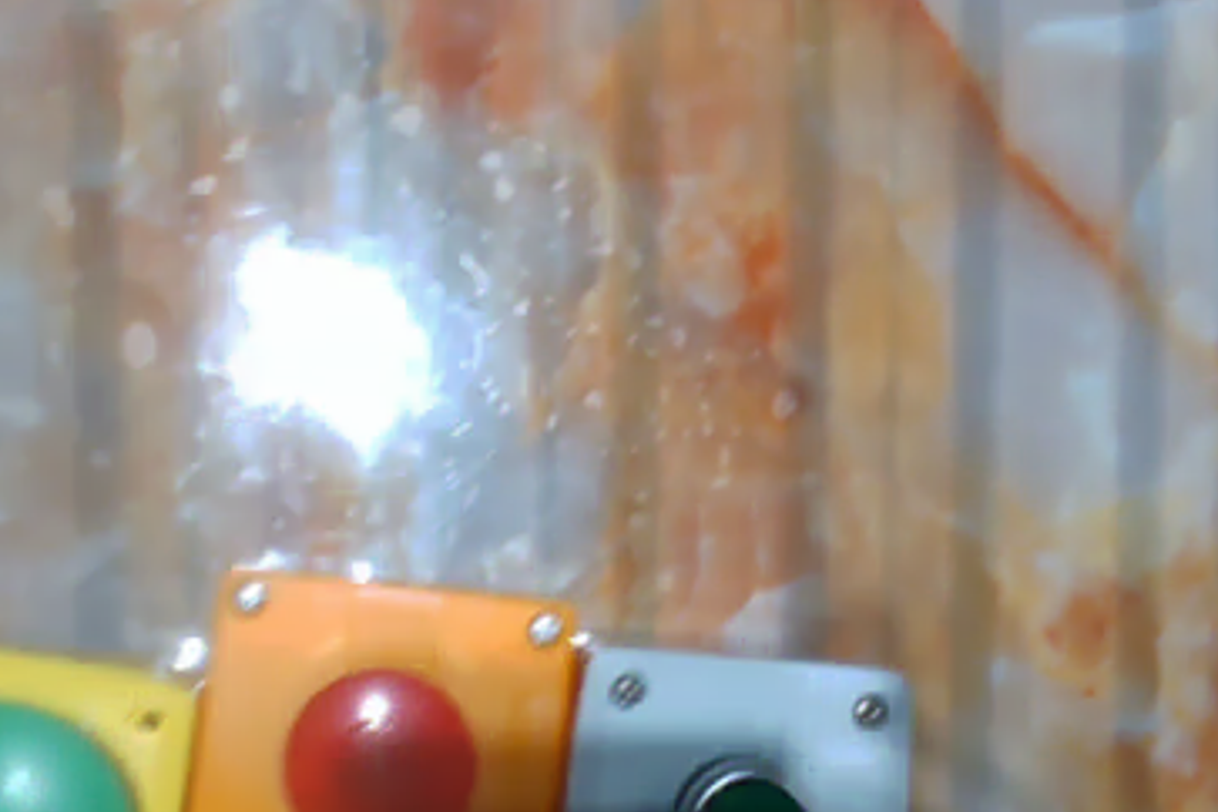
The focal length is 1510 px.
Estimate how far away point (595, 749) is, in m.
0.321
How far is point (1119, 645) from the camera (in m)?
0.407
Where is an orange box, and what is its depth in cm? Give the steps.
Position in the image: (387, 716)
Endpoints: (199, 734), (563, 772)
Size in pixels = sqrt((563 - 199)^2 + (772 - 734)^2) = 366 px
Real size: about 7.8 cm
Distance = focal length * real size / size in pixels = 1510 * 7.8 / 366 = 32.2 cm
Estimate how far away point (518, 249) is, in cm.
39.1
